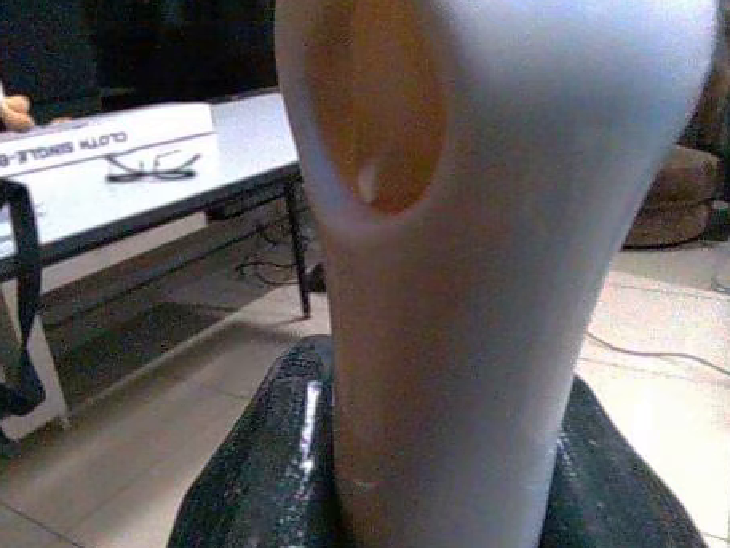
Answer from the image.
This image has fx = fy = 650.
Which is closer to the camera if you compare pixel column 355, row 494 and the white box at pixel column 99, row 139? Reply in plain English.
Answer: Of the white box at pixel column 99, row 139 and pixel column 355, row 494, the one nearer the lens is pixel column 355, row 494.
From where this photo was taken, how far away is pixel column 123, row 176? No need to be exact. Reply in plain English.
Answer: The photo places pixel column 123, row 176 at a depth of 32 inches.
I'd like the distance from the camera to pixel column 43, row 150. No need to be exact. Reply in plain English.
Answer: The range from the camera to pixel column 43, row 150 is 35 inches.
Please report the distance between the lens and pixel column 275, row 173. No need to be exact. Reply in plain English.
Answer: Seen from the camera, pixel column 275, row 173 lies at a depth of 32 inches.
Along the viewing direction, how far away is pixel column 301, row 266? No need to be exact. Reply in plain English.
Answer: From the viewpoint of this photo, pixel column 301, row 266 is 62 inches away.
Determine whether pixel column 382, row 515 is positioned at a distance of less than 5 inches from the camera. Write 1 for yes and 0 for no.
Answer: 1
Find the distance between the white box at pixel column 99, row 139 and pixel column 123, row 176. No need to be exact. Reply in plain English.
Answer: The real-world distance between the white box at pixel column 99, row 139 and pixel column 123, row 176 is approximately 7 inches.
